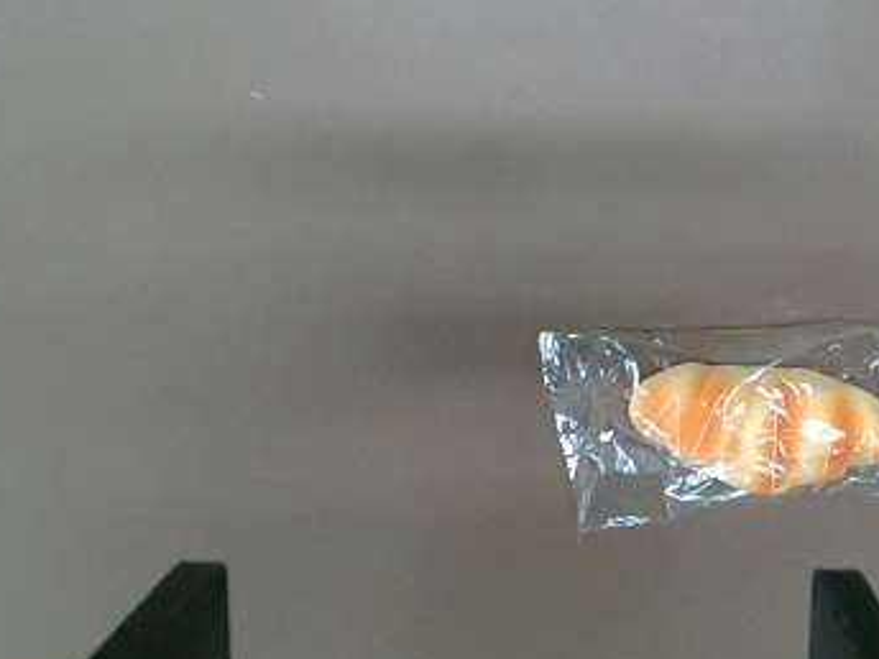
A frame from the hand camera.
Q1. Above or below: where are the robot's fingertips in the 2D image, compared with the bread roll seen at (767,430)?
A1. In the 2D image, the robot's fingertips are below the bread roll seen at (767,430).

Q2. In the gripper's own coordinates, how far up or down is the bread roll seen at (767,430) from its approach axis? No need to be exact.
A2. It's 10 centimeters down in the gripper's frame.

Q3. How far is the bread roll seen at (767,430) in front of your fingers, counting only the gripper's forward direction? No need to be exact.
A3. It's 30 centimeters.

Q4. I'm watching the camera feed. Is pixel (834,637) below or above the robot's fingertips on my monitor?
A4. Pixel (834,637) appears below the robot's fingertips in the picture.

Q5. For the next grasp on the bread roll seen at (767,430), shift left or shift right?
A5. Right!

